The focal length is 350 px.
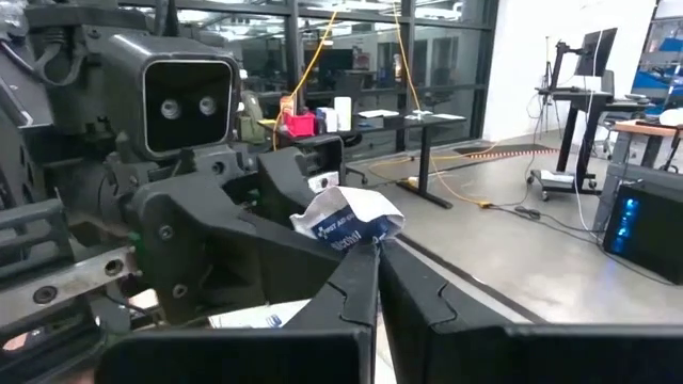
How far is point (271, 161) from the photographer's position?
169 millimetres

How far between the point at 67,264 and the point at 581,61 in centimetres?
392.5

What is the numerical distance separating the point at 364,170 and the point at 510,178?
1.595 m

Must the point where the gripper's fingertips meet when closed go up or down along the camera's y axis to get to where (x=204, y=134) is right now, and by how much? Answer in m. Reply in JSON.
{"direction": "up", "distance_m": 0.047}

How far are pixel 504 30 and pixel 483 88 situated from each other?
2.377 feet

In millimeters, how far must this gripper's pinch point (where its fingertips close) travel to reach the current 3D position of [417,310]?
46

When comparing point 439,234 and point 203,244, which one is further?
point 439,234

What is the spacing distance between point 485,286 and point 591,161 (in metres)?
2.443

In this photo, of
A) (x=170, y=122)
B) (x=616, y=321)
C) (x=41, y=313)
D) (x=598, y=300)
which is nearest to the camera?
(x=41, y=313)

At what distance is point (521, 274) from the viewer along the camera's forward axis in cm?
214.0

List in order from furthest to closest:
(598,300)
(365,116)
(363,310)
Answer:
(365,116) → (598,300) → (363,310)

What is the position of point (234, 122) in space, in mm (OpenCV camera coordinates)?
(-60, -37, 183)

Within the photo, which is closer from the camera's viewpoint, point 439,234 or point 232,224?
point 232,224

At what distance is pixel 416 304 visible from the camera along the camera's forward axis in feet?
0.214

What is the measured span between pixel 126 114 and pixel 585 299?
7.719 ft

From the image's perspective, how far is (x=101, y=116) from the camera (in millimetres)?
185

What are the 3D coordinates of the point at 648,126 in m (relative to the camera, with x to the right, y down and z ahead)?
(1.963, -0.428, 2.236)

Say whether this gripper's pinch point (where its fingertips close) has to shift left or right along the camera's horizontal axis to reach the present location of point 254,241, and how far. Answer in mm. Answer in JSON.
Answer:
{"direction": "left", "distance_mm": 44}

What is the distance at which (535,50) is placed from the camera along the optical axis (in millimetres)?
4381

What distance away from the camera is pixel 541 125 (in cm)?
472.4

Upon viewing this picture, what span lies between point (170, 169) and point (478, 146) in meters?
5.070

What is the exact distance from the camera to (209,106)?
169 mm

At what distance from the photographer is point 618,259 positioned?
2297 millimetres

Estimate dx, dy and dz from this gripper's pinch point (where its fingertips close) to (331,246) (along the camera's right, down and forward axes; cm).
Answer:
(-1.6, 0.0, 0.9)

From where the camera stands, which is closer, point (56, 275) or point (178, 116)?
point (56, 275)

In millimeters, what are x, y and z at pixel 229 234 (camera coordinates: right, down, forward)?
(-43, 15, 126)

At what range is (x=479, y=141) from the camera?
4.987 m
